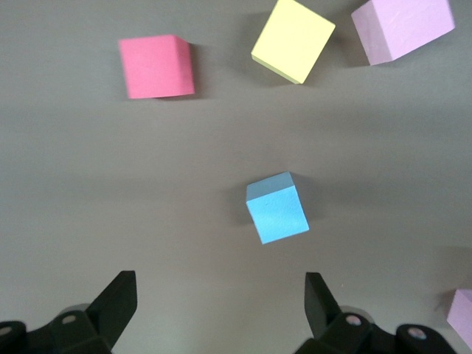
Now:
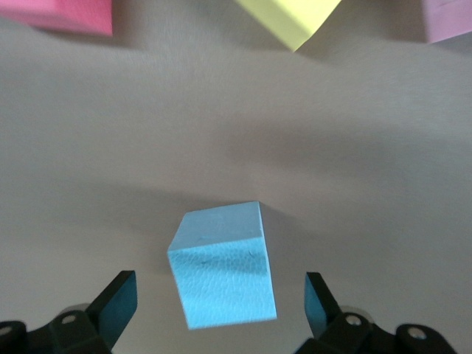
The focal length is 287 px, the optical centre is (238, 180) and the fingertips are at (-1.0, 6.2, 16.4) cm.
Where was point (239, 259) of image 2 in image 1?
[284, 199]
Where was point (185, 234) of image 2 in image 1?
[252, 193]
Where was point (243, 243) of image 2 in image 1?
[284, 190]
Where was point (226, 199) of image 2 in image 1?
[269, 174]
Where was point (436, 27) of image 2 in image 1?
[371, 58]
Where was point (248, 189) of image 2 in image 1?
[281, 165]
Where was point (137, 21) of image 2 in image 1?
[207, 83]
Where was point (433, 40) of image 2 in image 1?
[373, 63]
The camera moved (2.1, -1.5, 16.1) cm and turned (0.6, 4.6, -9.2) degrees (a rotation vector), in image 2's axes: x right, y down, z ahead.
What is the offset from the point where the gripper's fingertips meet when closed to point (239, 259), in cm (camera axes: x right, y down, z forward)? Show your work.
In image 1: (284, 199)
Lens distortion: small
Without the rotation = (284, 199) rotated by (-0.6, -4.6, 9.2) degrees = (257, 207)
Shift in y = 207 - 259 = -52 px
Pixels from centre = 207 - 180 = 27 px
Depth = (focal length * move down - pixels from centre * move ahead) / shift = (287 * (-1.5) - 27 * 16.1) / (-52) = (-430.5 - 434.7) / (-52) = -865.2 / (-52) = 16.6 cm
Right of the camera = (x - centre x) * depth / focal length = (239 - 238) * 16.6 / 287 = 0.1 cm
Down from the camera = (y - centre y) * depth / focal length = (259 - 180) * 16.6 / 287 = 4.6 cm
From the fingertips = (right, down, depth) - fingertips = (0.1, 4.6, 16.6) - (-1.0, 6.2, 16.4) = (1.1, -1.6, 0.2) cm
If I closed now, would that point be between the fingertips? maybe
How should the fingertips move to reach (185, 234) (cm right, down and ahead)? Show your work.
In image 1: (252, 193)
Lens distortion: small
Without the rotation = (252, 193) rotated by (-0.6, -4.6, 9.2) degrees = (227, 196)
Shift in x = 227 - 185 = 42 px
Pixels from centre = 227 - 238 = -11 px
Depth = (focal length * move right - pixels from centre * move ahead) / shift = (287 * 2.1 - (-11) * 16.1) / 42 = (602.7 - (-177.1)) / 42 = 779.8 / 42 = 18.6 cm
Right of the camera = (x - centre x) * depth / focal length = (185 - 238) * 18.6 / 287 = -3.4 cm
Down from the camera = (y - centre y) * depth / focal length = (234 - 180) * 18.6 / 287 = 3.5 cm
From the fingertips = (right, down, depth) - fingertips = (-3.4, 3.5, 18.6) - (-1.0, 6.2, 16.4) = (-2.4, -2.7, 2.2) cm
If I closed now, would that point be between the fingertips? no
